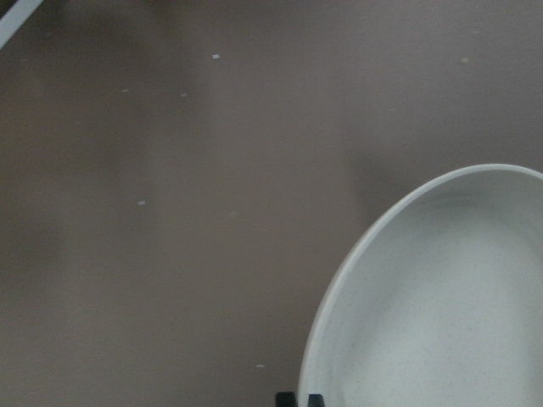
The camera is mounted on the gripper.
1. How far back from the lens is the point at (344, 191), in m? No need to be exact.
I'd estimate 0.26 meters.
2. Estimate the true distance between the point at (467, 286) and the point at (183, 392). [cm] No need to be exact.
That's roughly 17 centimeters.
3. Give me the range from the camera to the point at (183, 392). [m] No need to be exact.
Somewhere near 0.24 meters.
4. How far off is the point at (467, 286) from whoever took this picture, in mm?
It's 193 millimeters away.
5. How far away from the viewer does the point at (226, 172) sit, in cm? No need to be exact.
It's about 26 centimeters away.
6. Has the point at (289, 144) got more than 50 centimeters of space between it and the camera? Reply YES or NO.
NO
